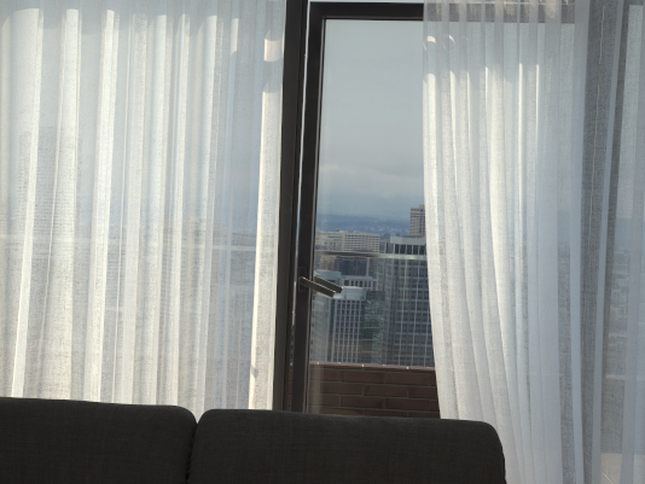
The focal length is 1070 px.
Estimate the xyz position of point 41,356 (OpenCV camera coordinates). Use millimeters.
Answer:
(-1011, 413, 3833)

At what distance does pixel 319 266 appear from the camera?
13.8ft

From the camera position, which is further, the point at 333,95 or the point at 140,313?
the point at 333,95

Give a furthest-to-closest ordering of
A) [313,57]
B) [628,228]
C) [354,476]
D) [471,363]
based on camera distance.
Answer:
1. [313,57]
2. [628,228]
3. [471,363]
4. [354,476]

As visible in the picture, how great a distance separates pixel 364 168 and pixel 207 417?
6.75 ft

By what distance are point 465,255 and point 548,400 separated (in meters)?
0.58

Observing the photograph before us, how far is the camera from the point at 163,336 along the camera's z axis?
3.79m

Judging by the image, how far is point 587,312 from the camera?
148 inches

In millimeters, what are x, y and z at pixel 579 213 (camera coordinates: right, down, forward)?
(877, -99, 3681)

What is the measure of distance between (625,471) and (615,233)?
83 cm

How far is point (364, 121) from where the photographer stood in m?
4.16

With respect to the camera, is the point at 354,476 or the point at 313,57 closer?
the point at 354,476

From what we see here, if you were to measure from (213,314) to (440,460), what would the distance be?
170 centimetres

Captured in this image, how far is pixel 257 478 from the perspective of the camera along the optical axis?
7.01 ft

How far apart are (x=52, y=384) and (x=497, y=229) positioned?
5.52 feet

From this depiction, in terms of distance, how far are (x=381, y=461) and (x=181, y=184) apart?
1.77m

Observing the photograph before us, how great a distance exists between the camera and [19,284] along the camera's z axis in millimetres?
3843

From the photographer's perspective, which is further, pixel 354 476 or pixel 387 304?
pixel 387 304

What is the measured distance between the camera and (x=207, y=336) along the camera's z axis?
147 inches

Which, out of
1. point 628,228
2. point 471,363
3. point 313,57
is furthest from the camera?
point 313,57

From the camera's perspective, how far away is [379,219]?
13.7ft

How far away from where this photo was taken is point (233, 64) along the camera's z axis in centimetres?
382

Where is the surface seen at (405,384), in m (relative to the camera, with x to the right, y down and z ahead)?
(0.32, 0.55, 4.17)
